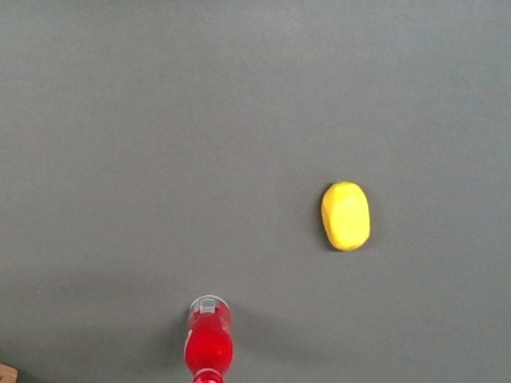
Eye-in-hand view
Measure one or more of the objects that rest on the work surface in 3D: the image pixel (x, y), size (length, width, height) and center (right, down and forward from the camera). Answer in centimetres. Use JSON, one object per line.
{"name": "yellow oval object", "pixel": [344, 204], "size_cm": [7.7, 5.0, 4.2], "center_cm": [10.2, 2.7, 61.1]}

